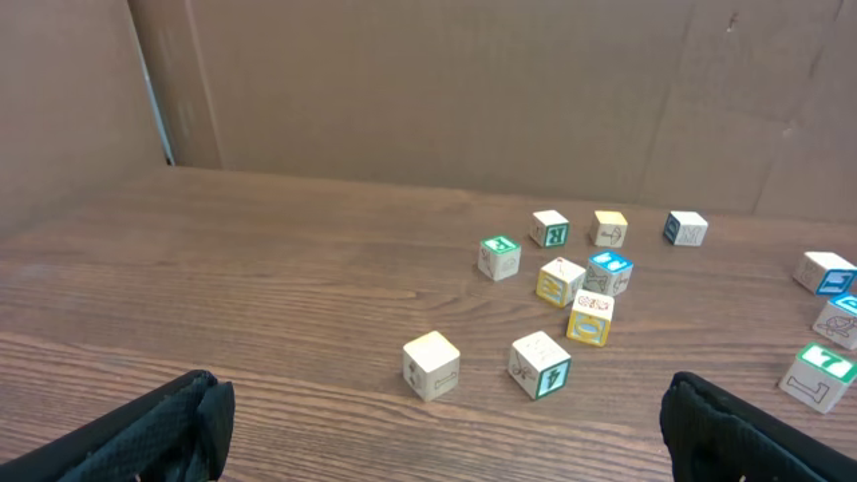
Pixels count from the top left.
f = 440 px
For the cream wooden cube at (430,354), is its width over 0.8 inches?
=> Yes.
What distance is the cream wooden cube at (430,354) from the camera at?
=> About 0.296 metres.
